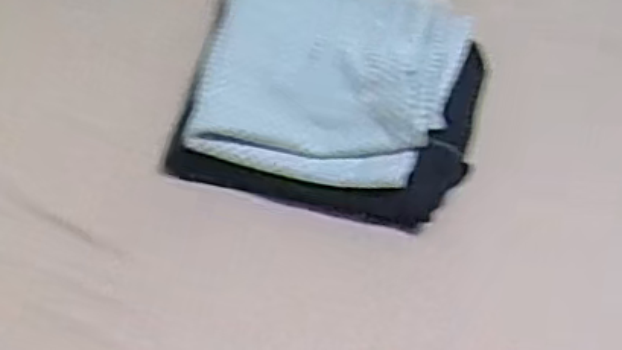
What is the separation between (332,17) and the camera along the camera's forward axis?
2.371ft

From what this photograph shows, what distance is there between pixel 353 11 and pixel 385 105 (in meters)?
0.102

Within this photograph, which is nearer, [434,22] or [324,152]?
[324,152]

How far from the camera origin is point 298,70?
2.272 feet

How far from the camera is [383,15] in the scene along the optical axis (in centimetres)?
72.8

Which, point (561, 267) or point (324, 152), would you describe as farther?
point (561, 267)

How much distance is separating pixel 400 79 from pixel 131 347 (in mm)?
279

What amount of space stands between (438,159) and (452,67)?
0.083 meters

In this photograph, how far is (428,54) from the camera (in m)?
0.711

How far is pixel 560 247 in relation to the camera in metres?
1.132

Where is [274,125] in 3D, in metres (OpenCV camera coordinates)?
(-0.027, -0.037, 0.669)

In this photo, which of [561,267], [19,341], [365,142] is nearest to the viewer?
[19,341]

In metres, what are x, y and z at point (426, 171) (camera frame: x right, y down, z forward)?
(0.088, -0.003, 0.688)

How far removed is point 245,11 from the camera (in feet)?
2.403

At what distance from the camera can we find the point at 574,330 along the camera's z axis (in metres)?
1.120

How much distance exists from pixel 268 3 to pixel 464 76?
0.574 ft

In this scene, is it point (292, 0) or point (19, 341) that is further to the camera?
point (292, 0)

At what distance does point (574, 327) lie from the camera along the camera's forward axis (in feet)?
3.675

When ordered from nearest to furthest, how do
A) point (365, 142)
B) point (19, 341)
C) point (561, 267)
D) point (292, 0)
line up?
point (19, 341) < point (365, 142) < point (292, 0) < point (561, 267)

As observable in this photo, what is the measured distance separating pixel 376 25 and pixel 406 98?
0.262 feet

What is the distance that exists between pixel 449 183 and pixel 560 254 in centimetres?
51.0

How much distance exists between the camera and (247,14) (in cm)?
72.8

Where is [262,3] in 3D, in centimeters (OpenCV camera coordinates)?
(-4.0, -14.1, 73.5)
